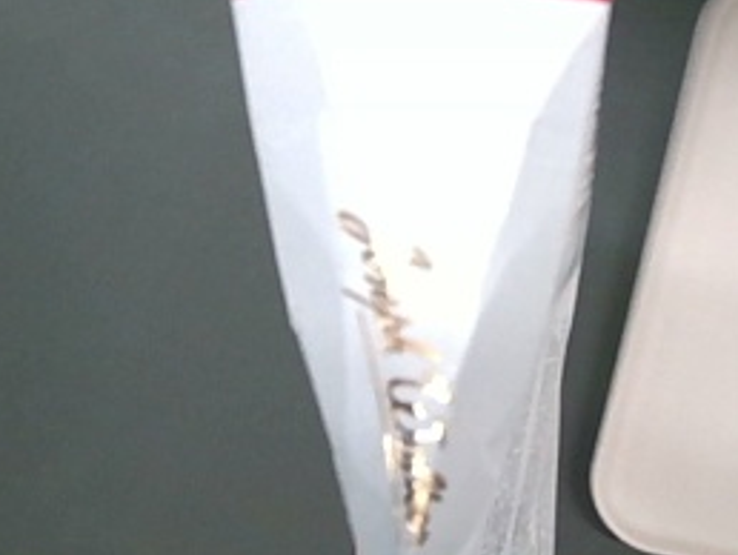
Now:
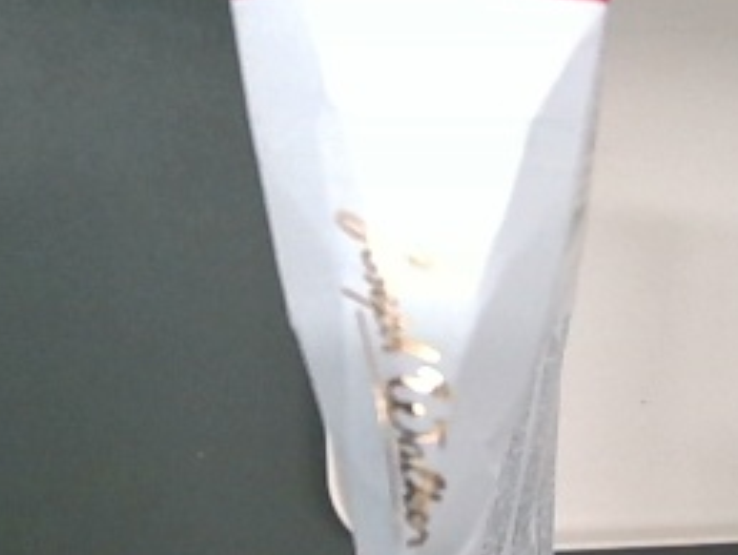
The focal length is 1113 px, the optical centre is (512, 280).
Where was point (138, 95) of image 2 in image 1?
hidden
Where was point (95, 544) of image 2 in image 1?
hidden
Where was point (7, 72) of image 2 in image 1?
hidden
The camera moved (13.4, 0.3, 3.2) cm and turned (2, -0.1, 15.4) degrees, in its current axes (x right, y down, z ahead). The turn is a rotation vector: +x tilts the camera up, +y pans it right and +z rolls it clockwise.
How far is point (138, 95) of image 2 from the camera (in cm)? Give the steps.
Match in image 1: hidden, so can't triangulate
Depth ≈ 46.1 cm
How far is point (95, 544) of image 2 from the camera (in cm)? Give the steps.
Match in image 1: hidden, so can't triangulate
Depth ≈ 47.0 cm
